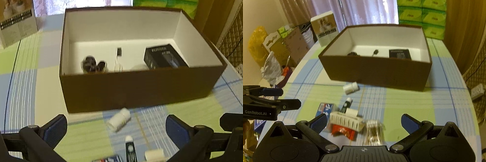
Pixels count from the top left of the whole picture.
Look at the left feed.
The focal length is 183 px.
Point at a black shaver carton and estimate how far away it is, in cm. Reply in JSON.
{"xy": [163, 57], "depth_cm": 44.9}
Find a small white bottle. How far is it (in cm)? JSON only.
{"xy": [119, 122], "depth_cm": 35.0}
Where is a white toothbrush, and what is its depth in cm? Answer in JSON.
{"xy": [119, 61], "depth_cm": 49.3}
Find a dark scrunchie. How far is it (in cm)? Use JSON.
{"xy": [91, 66], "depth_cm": 42.0}
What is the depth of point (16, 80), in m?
0.415
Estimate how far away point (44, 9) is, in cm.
140.8
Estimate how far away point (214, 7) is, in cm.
86.5
